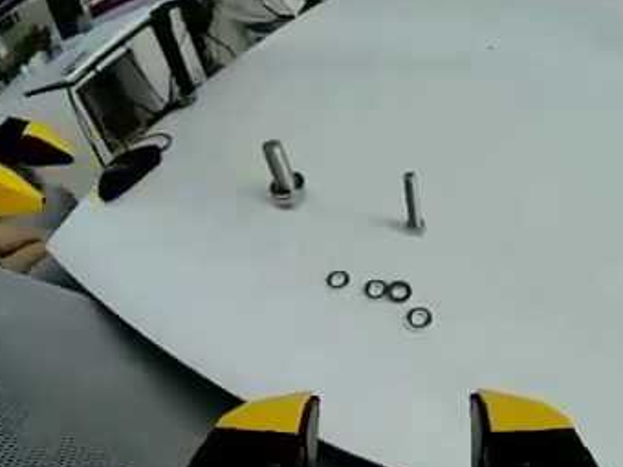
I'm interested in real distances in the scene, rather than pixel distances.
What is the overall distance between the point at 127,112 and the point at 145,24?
174.6 cm

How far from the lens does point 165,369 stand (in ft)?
1.01

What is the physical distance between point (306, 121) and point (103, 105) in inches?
79.39

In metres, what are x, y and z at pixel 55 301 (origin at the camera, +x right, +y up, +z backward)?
(-0.282, -0.073, -0.348)

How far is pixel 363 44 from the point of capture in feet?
2.08

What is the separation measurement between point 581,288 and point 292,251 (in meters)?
0.25

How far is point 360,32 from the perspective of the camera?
68.5 centimetres

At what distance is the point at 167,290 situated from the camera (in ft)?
1.19

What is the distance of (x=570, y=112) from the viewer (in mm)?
373

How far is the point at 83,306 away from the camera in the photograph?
369mm

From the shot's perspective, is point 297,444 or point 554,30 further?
point 554,30

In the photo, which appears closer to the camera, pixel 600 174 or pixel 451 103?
pixel 600 174

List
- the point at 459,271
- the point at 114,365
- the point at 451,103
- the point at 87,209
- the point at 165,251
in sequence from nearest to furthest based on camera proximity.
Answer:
the point at 459,271 → the point at 114,365 → the point at 165,251 → the point at 451,103 → the point at 87,209

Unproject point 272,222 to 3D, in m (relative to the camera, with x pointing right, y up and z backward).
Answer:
(-0.039, 0.011, -0.382)

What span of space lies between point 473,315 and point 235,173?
31.9 centimetres

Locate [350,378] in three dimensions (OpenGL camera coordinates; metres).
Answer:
(0.025, -0.102, -0.256)

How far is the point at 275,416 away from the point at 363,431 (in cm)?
16.4

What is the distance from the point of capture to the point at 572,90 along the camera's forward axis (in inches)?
15.80

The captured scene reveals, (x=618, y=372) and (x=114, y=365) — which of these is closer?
(x=618, y=372)

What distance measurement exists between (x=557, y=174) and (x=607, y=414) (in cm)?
23.7

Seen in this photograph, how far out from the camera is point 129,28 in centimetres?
56.3

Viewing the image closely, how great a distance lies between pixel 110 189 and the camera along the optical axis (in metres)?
0.50

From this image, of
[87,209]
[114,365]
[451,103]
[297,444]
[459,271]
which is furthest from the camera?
[87,209]
